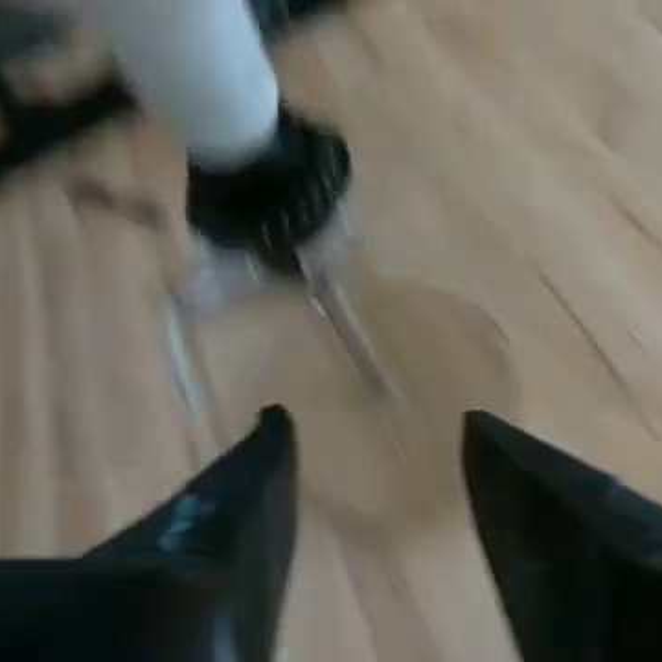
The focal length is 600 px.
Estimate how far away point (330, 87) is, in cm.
50.9
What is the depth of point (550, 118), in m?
0.422
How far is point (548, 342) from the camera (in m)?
0.346
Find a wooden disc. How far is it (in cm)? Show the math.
Pixel: (381, 444)
Edge pixels: (324, 504), (441, 292)
Apparent size = √((441 − 324)² + (504 − 292)²) = 242 px
Actual size ≈ 15.1 cm
Distance from the camera = focal length × actual size ÷ apparent size = 600 × 15.1 ÷ 242 = 37.4 cm
